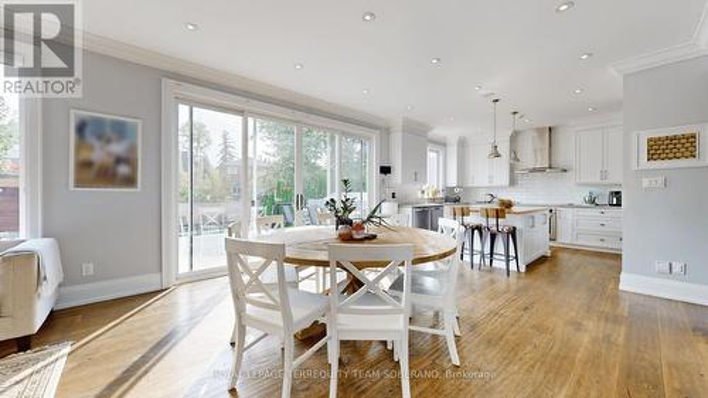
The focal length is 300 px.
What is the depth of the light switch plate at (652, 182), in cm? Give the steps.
Edges: (641, 182), (666, 182)
Real size ≈ 27.8 cm
Size in the image = 666 − 641 = 25 px
Depth = focal length × real size ÷ size in the image = 300 × 27.8 ÷ 25 = 333.6 cm
